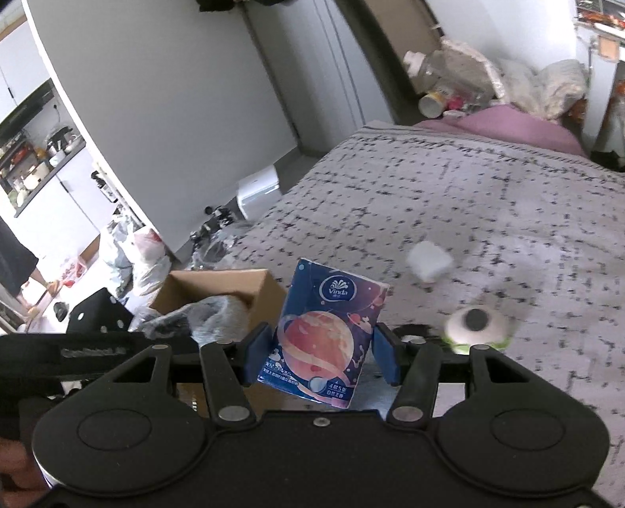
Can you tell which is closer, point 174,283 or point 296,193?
point 174,283

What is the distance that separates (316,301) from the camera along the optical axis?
13.8cm

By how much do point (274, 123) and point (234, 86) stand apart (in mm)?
316

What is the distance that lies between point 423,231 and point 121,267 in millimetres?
1480

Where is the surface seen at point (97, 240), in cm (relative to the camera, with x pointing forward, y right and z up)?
(192.4, -173.0, 11.2)

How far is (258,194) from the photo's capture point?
1.262 metres

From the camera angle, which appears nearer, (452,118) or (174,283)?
(174,283)

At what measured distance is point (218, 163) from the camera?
1330mm

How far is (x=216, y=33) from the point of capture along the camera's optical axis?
1045mm

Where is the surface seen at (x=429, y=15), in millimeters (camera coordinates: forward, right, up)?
(659, 366, 766)

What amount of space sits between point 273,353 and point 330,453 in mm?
93

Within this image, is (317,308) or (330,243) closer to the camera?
(317,308)

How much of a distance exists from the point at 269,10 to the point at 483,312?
1450mm

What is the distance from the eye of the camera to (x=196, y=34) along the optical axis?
3.233 ft

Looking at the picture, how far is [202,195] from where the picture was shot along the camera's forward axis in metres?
1.324

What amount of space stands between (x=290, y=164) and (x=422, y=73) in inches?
44.07

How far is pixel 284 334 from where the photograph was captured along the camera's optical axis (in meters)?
0.136

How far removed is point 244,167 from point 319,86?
548 mm

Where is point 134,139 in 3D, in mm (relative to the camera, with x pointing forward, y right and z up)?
(1001, -740, 474)

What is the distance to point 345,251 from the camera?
1.267 feet

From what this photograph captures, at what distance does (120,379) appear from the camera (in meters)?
0.066

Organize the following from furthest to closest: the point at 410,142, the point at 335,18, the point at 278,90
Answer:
the point at 278,90 > the point at 335,18 > the point at 410,142

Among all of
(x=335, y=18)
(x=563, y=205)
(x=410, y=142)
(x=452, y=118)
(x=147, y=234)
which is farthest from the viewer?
(x=147, y=234)
